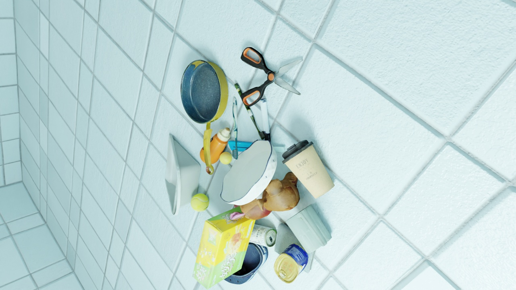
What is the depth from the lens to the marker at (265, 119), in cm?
104.0
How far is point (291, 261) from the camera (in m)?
1.006
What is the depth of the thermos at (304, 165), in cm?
93.6
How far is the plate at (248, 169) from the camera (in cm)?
101.0
